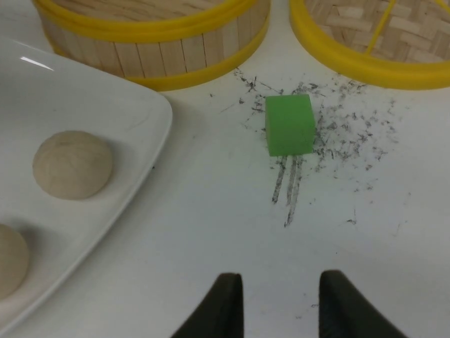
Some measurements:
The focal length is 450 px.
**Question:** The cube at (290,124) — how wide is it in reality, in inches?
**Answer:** 1.5 in.

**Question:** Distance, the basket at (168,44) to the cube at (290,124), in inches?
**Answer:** 4.8 in.

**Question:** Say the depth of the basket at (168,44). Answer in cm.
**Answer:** 36.8 cm.

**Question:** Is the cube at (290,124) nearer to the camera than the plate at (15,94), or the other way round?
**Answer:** The cube.

